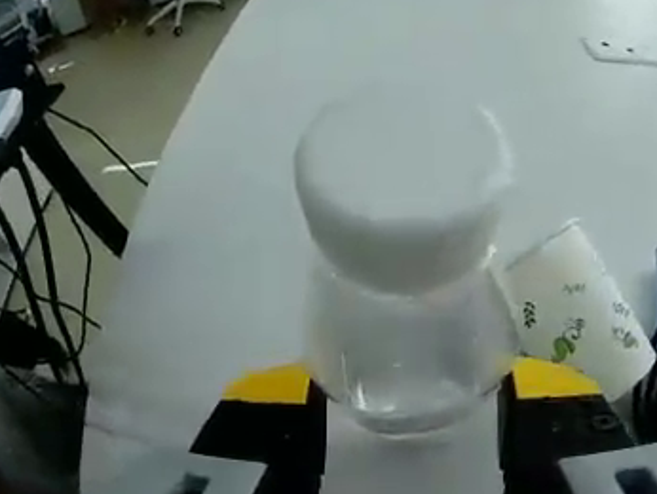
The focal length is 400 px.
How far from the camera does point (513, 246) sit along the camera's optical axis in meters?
0.23

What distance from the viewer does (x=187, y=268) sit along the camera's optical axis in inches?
10.56

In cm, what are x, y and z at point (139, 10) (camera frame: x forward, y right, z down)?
(265.7, -170.0, -183.8)

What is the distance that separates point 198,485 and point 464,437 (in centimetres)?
15.8

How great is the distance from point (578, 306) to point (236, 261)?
20.6 centimetres

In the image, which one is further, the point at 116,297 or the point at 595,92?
the point at 595,92

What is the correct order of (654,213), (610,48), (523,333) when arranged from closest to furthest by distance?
(523,333) < (654,213) < (610,48)

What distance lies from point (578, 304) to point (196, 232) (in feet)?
0.81

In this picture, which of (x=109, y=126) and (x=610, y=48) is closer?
(x=610, y=48)

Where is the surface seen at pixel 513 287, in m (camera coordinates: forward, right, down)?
(0.160, 0.079, 0.020)

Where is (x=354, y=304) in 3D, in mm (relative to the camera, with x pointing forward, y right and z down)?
(71, 4, 10)

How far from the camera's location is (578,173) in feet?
0.83

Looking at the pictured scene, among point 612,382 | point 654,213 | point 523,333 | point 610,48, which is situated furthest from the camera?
point 610,48

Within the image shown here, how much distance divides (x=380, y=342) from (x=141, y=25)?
3.39 meters

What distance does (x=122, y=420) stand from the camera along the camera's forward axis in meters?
0.21

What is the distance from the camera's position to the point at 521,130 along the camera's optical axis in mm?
287

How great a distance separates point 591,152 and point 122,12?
3.52 meters

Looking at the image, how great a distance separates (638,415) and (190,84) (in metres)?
2.12

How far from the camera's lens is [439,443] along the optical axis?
181 millimetres

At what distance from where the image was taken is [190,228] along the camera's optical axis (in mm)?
288

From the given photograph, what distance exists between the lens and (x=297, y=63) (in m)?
0.39

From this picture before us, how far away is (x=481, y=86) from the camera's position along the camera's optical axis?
0.33 metres
